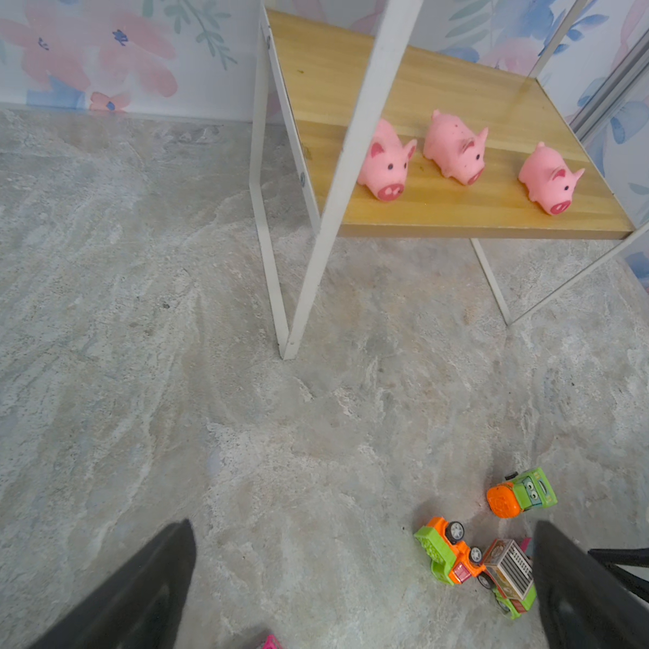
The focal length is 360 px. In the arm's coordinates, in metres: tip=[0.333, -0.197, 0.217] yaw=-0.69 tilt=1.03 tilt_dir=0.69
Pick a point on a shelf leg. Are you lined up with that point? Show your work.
Shelf leg: at (388, 52)
Where the gripper would land, going straight down: (267, 557)
Error right in the picture ≈ -0.003 m
Error up in the picture ≈ 0.143 m
Picture right, in the arm's axes = (cos(yaw), sin(yaw)) = (cos(-0.69), sin(-0.69)) = (0.771, -0.637)
Picture up, in the arm's axes = (-sin(yaw), cos(yaw)) = (0.637, 0.771)
Move = error right * picture right + error up * picture up = -0.003 * (0.771, -0.637) + 0.143 * (0.637, 0.771) = (0.089, 0.112) m
Goal = tip + move = (0.333, -0.197) + (0.089, 0.112) = (0.422, -0.085) m
Length of the move = sqrt(0.089^2 + 0.112^2) = 0.143 m
Lined up (within 0.02 m)? 0.143 >= 0.02, so no
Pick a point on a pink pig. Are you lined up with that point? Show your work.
Pink pig: at (452, 150)
Where the gripper would land, going straight down: (267, 557)
Error right in the picture ≈ 0.074 m
Error up in the picture ≈ 0.215 m
Picture right, in the arm's axes = (cos(yaw), sin(yaw)) = (cos(-0.69), sin(-0.69)) = (0.771, -0.637)
Picture up, in the arm's axes = (-sin(yaw), cos(yaw)) = (0.637, 0.771)
Move = error right * picture right + error up * picture up = 0.074 * (0.771, -0.637) + 0.215 * (0.637, 0.771) = (0.194, 0.119) m
Goal = tip + move = (0.333, -0.197) + (0.194, 0.119) = (0.527, -0.078) m
Length of the move = sqrt(0.194^2 + 0.119^2) = 0.228 m
Lined up (within 0.02 m)? 0.228 >= 0.02, so no
